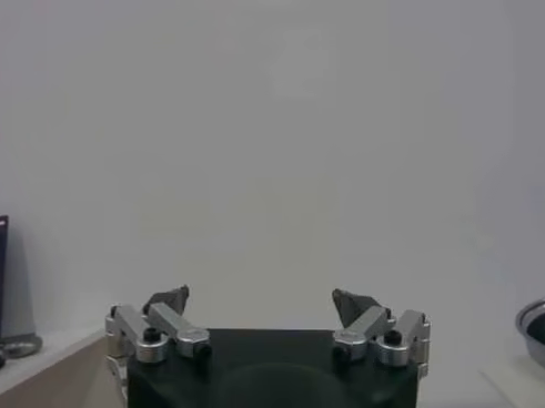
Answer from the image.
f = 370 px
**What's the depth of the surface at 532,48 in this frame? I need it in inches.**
Close to 23.8 inches.

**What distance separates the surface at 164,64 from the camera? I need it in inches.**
Roughly 27.3 inches from the viewpoint.

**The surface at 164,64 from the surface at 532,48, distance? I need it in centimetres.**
Roughly 62.6 centimetres in a straight line.

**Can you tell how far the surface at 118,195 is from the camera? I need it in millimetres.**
Somewhere near 700 millimetres.

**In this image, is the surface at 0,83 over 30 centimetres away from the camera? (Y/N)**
Y

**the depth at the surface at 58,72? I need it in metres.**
I'd estimate 0.725 metres.

